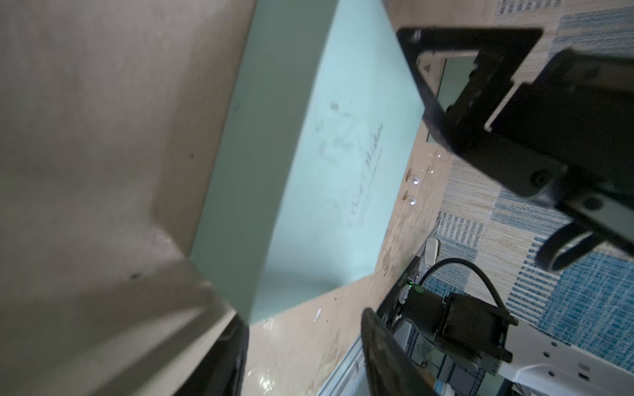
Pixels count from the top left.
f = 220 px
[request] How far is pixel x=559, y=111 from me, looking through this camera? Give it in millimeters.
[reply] The camera is 113 millimeters from pixel x=559, y=111.
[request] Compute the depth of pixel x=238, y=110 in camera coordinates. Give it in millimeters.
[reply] It's 70 millimeters away.
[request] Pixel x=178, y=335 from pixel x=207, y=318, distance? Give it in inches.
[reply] It's about 0.4 inches.
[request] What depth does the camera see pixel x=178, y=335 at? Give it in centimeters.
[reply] The camera is 8.0 centimeters from pixel x=178, y=335.
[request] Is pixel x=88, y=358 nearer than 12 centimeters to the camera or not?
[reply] yes
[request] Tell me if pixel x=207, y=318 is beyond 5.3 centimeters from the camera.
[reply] yes
